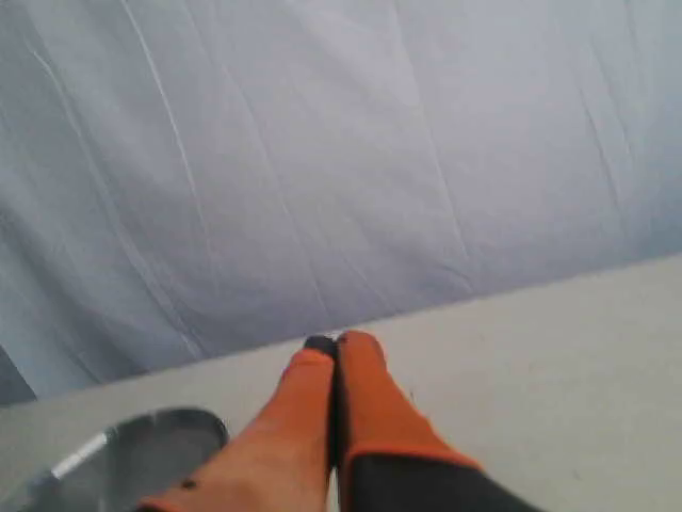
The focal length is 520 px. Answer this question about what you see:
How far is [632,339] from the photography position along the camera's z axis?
52.4 cm

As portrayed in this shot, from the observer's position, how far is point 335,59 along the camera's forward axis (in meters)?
0.712

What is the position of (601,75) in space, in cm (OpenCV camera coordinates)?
(33.6, -20.5, 68.1)

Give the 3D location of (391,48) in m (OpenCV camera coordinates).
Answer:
(0.069, -0.246, 0.698)

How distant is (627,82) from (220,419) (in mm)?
649

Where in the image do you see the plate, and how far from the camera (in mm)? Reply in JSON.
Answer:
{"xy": [160, 443], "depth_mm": 617}

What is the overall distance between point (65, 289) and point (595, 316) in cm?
81.8

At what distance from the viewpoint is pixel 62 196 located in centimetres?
84.8

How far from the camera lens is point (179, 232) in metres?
0.841

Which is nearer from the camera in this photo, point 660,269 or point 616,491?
point 616,491

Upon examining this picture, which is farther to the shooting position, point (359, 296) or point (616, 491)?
point (359, 296)

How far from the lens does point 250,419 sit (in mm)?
604

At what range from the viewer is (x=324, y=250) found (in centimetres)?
81.1

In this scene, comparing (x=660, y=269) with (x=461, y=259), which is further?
(x=461, y=259)

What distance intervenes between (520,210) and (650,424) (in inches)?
14.93

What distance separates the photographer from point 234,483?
0.064 metres

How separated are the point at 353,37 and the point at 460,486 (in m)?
0.698

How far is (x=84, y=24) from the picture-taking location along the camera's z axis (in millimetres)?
746
